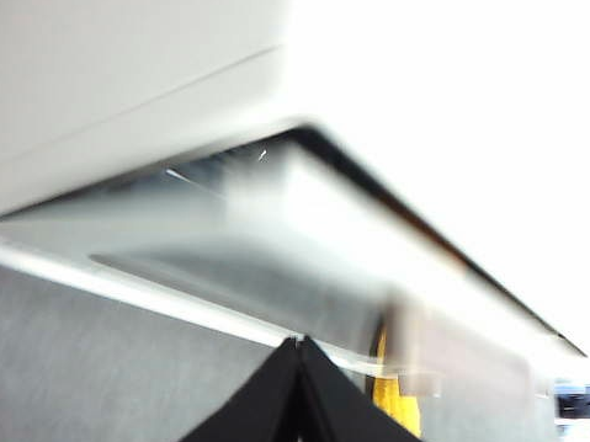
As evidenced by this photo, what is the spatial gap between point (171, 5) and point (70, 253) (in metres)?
0.148

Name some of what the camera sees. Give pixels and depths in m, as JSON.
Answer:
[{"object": "oven", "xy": [142, 57], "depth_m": 0.148}]

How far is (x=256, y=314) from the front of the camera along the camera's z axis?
0.366m

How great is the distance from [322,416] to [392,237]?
9.1 cm

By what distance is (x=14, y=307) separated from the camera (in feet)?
0.862

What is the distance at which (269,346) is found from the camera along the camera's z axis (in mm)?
405

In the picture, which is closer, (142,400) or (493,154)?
(493,154)

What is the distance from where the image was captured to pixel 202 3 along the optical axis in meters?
0.139

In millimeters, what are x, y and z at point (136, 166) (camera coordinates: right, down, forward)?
(-41, -14, 144)

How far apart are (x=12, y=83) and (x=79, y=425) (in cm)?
17.0

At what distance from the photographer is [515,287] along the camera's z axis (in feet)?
0.732

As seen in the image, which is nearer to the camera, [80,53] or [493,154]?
[80,53]

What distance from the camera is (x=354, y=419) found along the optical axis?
89 mm

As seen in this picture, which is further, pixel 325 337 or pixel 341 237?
pixel 325 337

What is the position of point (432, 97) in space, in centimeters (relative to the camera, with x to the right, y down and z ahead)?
(4.1, -3.7, 16.8)

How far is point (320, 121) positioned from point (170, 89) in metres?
0.039

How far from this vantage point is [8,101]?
194 mm

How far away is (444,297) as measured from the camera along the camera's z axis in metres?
0.218
